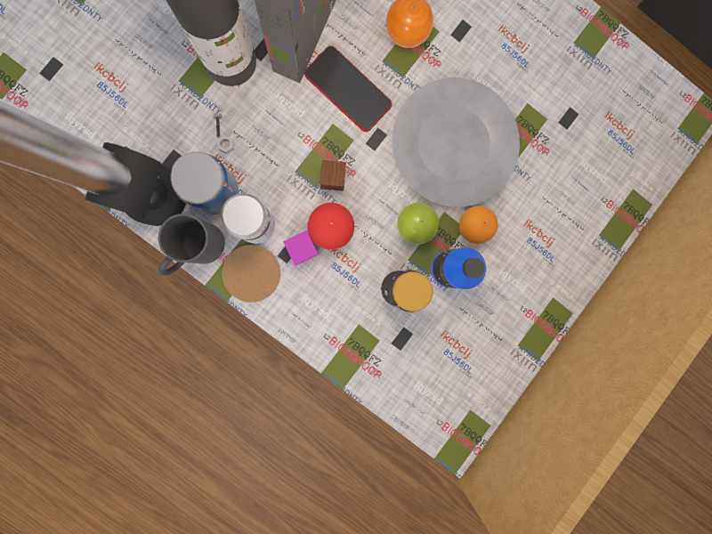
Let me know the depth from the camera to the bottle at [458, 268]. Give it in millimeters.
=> 676 mm
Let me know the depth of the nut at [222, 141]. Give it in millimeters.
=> 762 mm
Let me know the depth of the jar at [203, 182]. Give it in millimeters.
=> 660 mm
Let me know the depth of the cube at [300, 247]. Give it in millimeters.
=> 734 mm
